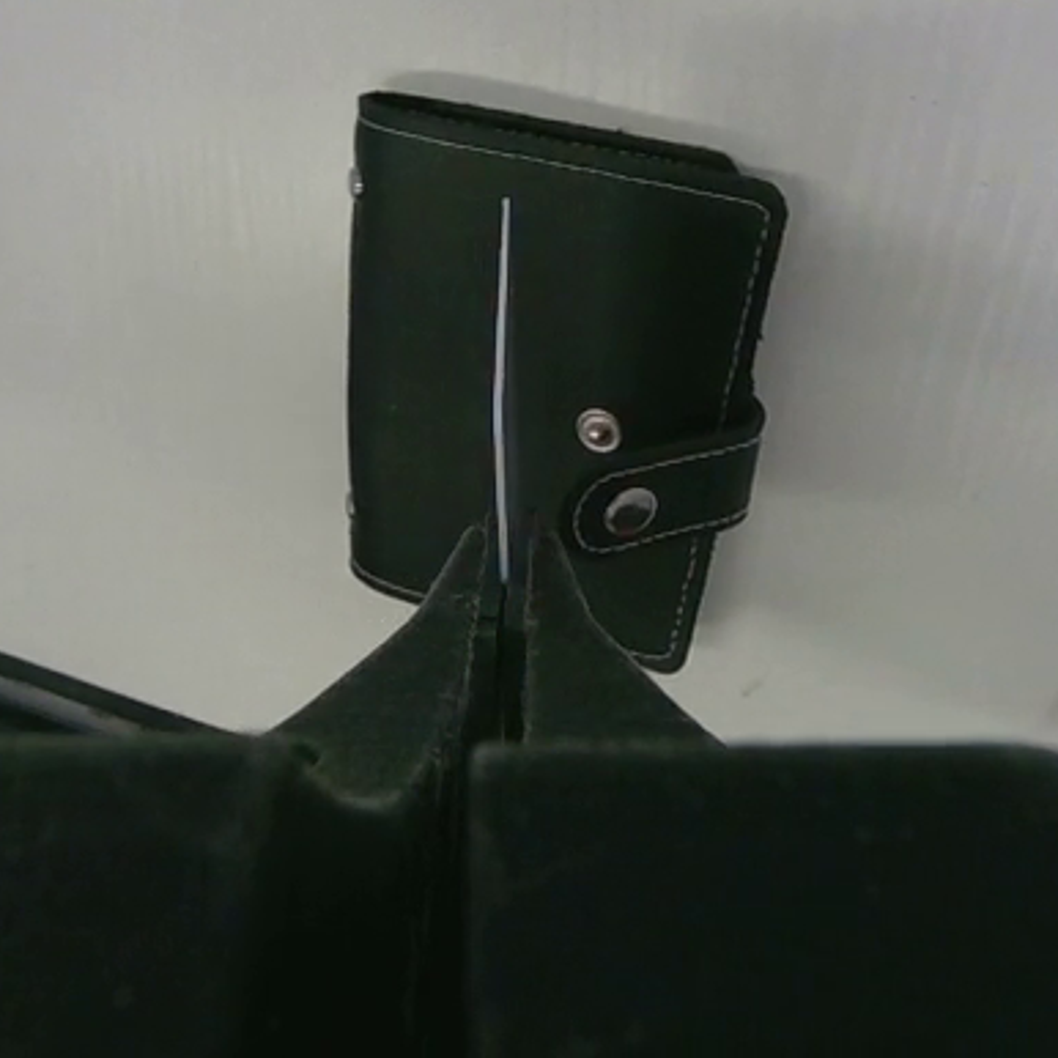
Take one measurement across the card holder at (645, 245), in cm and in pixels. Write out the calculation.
Actual size ≈ 8.3 cm
Edges: (349, 349), (762, 423)
Size in pixels = √((762 − 349)² + (423 − 349)²) = 420 px
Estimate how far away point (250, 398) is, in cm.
24.7
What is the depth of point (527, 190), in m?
0.19
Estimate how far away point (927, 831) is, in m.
0.03
